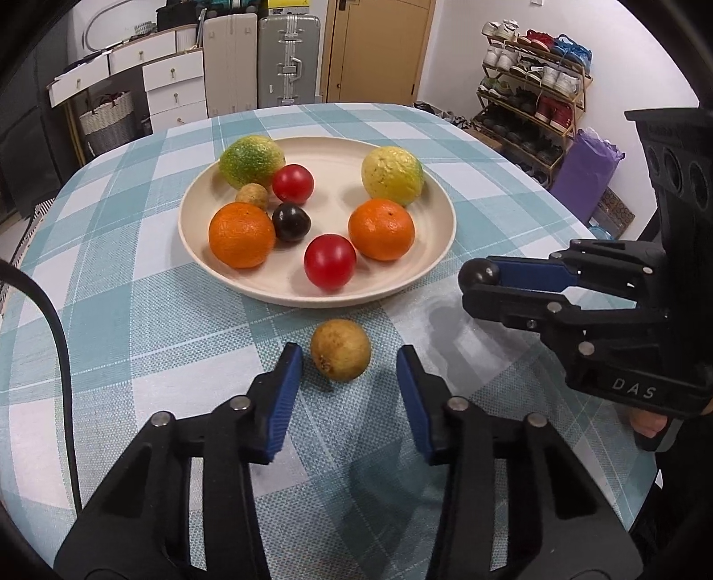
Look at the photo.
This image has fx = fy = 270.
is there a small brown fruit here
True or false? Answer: true
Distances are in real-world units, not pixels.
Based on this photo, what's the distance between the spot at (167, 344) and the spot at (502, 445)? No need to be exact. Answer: 19 cm
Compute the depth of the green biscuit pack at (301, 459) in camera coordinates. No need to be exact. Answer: not in this picture
